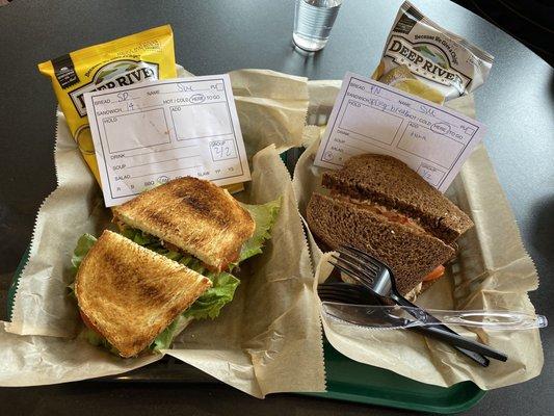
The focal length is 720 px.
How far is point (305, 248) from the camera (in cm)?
61.6
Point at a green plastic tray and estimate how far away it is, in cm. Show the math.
Pixel: (365, 382)
Edge pixels: (11, 286), (469, 407)
Size in pixels = sqrt((469 - 11)**2 + (407 - 286)**2) = 474 px
Physical size ~ 39.6 cm
Distance from the camera = focal length * physical size / size in pixels = 720 * 39.6 / 474 = 60.2 cm
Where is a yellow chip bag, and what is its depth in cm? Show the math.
Pixel: (107, 75)
Edge pixels: (61, 108), (169, 29)
Size in pixels = sqrt((169 - 61)**2 + (108 - 29)**2) = 134 px
Physical size ~ 12.9 cm
Distance from the camera = focal length * physical size / size in pixels = 720 * 12.9 / 134 = 69.3 cm
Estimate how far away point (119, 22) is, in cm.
85.5
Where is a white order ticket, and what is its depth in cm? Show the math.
Pixel: (398, 131)
Edge pixels: (332, 117), (473, 148)
Size in pixels = sqrt((473 - 332)**2 + (148 - 117)**2) = 144 px
Physical size ~ 13.8 cm
Distance from the camera = focal length * physical size / size in pixels = 720 * 13.8 / 144 = 69.0 cm
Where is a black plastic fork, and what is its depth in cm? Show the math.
Pixel: (392, 319)
Edge pixels: (319, 286), (498, 357)
Size in pixels = sqrt((498 - 319)**2 + (357 - 286)**2) = 193 px
Physical size ~ 17.0 cm
Distance from the camera = focal length * physical size / size in pixels = 720 * 17.0 / 193 = 63.4 cm
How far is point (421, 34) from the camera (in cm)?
71.0
